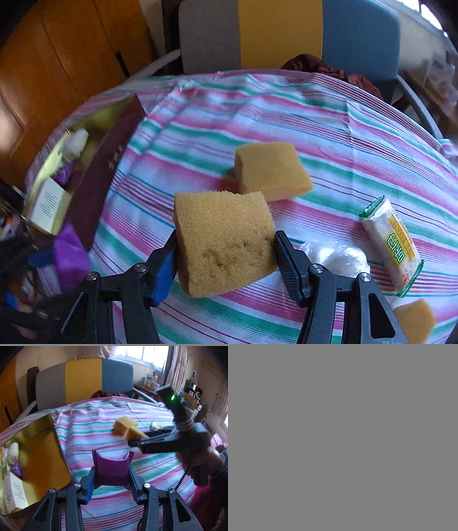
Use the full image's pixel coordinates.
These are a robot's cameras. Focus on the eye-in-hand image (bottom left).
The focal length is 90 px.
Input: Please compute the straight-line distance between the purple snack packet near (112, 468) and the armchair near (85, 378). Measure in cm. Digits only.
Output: 92.3
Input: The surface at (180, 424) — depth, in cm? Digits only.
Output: 9.8
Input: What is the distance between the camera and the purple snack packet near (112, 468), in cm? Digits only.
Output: 10.4
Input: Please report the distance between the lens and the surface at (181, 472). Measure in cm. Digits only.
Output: 19.6
